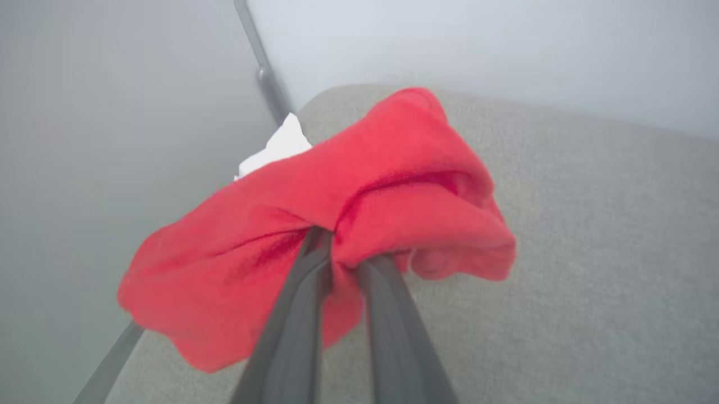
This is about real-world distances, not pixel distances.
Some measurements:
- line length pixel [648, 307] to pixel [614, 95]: 368 millimeters.
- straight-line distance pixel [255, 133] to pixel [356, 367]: 595 millimeters.
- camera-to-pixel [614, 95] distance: 406 millimeters.
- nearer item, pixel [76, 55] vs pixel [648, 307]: Pixel [648, 307].
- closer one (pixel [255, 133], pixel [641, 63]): Pixel [641, 63].
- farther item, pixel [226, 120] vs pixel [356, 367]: Pixel [226, 120].
